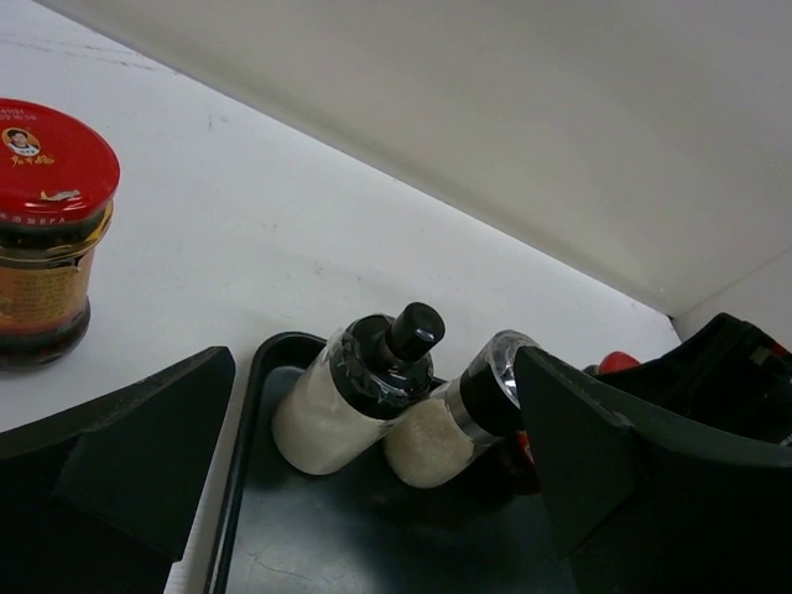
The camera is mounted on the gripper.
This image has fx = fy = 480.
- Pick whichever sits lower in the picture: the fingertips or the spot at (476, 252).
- the fingertips
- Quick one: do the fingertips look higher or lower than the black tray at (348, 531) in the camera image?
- higher
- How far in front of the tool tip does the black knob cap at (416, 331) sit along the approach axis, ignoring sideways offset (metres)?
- 0.063 metres
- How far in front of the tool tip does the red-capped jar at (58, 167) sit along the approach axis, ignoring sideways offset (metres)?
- 0.085 metres
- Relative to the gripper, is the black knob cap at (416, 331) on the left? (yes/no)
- no
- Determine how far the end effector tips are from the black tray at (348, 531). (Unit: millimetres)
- 211 millimetres
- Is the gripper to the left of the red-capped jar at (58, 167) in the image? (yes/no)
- no
